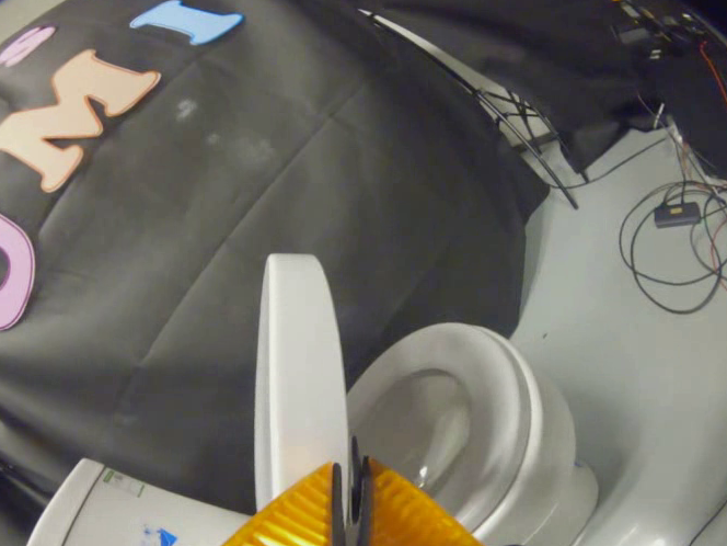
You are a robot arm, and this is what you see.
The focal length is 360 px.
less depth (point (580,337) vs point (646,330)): point (646,330)
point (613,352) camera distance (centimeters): 56.3
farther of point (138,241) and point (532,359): point (532,359)
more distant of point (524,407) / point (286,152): point (286,152)
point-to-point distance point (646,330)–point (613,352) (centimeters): 8.7
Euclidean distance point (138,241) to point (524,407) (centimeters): 71.0
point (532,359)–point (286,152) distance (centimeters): 73.2
